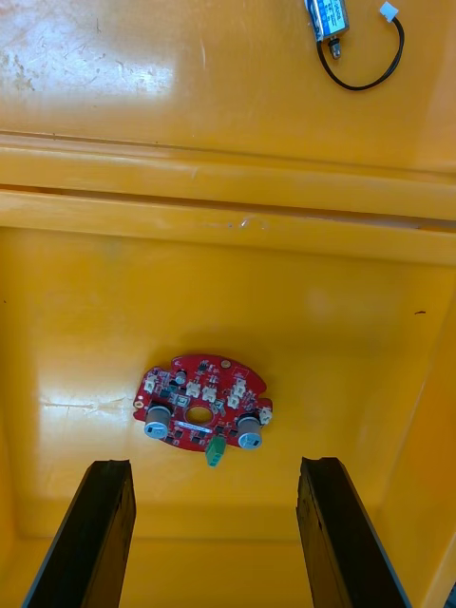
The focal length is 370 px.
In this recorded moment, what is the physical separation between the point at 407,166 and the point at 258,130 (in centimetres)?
8.9

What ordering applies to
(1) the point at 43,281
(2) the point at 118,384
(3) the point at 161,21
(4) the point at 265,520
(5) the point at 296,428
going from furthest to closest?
1. (4) the point at 265,520
2. (5) the point at 296,428
3. (2) the point at 118,384
4. (1) the point at 43,281
5. (3) the point at 161,21

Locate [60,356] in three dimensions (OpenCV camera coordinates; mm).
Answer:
(-104, 40, 243)

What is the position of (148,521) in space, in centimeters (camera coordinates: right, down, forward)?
(-5.7, 18.3, 30.0)

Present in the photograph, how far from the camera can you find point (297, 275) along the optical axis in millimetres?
231

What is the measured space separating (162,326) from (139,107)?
126 mm

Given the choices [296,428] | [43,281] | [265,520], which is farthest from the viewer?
[265,520]

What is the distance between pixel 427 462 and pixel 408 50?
0.862 feet

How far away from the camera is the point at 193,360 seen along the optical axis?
236 millimetres

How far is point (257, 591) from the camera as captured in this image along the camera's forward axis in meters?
0.281

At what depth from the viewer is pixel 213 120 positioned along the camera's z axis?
0.656 ft

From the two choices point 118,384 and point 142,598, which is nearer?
point 118,384

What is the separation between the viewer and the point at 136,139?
7.92 inches

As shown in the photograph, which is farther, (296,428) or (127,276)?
(296,428)

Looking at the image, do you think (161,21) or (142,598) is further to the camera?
(142,598)

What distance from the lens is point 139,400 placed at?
25.1 centimetres

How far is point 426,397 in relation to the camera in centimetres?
26.5

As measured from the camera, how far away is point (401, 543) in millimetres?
291

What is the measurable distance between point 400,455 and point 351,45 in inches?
11.13

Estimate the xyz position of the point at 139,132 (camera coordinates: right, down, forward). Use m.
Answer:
(-0.043, -0.087, 0.200)

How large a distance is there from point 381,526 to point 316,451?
0.102m

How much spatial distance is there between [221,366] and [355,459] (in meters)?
0.143

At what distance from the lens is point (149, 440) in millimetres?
270
